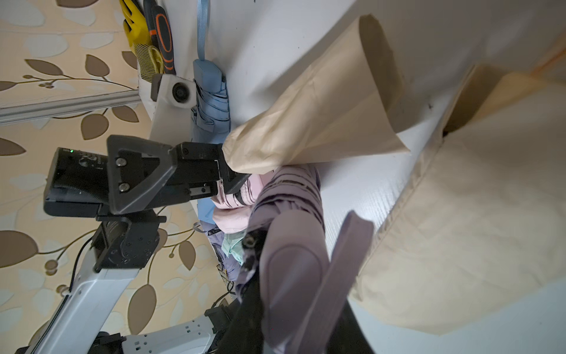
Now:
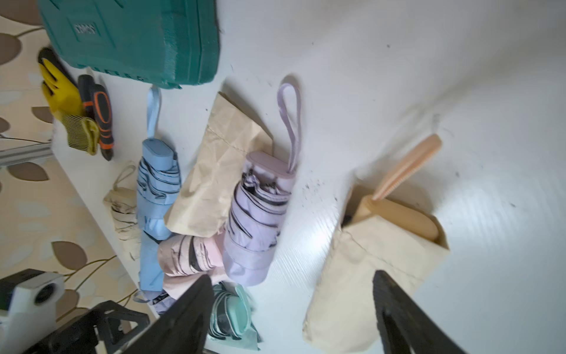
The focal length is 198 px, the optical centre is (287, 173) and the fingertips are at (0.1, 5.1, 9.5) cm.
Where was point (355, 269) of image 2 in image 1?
[458, 206]
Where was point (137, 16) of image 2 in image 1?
out of view
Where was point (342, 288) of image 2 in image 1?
[425, 236]
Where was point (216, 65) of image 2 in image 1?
out of view
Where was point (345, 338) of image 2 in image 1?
[414, 307]
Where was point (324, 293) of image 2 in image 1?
[391, 242]
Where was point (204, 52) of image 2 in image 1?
out of view
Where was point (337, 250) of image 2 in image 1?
[427, 176]
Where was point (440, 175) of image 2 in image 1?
out of view
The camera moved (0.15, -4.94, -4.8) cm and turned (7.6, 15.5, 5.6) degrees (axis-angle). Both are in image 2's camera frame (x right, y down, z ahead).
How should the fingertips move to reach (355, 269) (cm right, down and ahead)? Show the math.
Same point in image 1: (458, 206)
Lens distortion: small, but non-square pixels can throw off triangulation
Estimated depth ≈ 15.7 cm
Right of the camera ≈ 5.4 cm
Down from the camera ≈ 7.1 cm
Offset = (right, down, depth) − fingertips = (5.4, 7.1, 15.7) − (0.1, 5.1, 9.5) = (5.3, 2.0, 6.2) cm
Would closing now pinch that exact spot? no
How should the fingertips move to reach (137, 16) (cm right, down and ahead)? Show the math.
Same point in image 1: out of view, so can't triangulate
Estimated depth ≈ 15.8 cm
Right of the camera ≈ -12.0 cm
Down from the camera ≈ -11.7 cm
Offset = (right, down, depth) − fingertips = (-12.0, -11.7, 15.8) − (0.1, 5.1, 9.5) = (-12.1, -16.8, 6.3) cm
Would closing now pinch that exact spot? no
